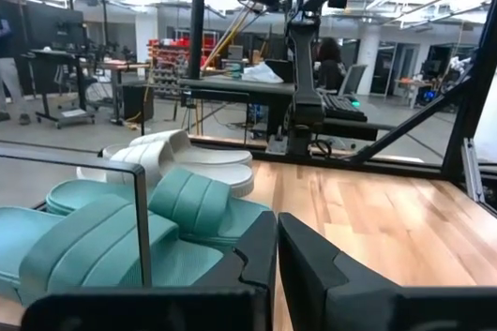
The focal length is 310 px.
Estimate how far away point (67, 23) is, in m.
3.968
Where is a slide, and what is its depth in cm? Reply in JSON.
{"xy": [47, 265], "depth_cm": 23.5}
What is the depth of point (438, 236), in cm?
53.2
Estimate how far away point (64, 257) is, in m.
0.239
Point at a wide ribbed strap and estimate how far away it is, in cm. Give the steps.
Position in the image: (188, 200)
Edges: (154, 191), (222, 215)
Size in pixels = √((222 − 154)² + (215 − 191)²) = 72 px
Physical size ≈ 8.4 cm
Distance = focal length × physical size ÷ size in pixels = 310 × 8.4 ÷ 72 = 36.2 cm
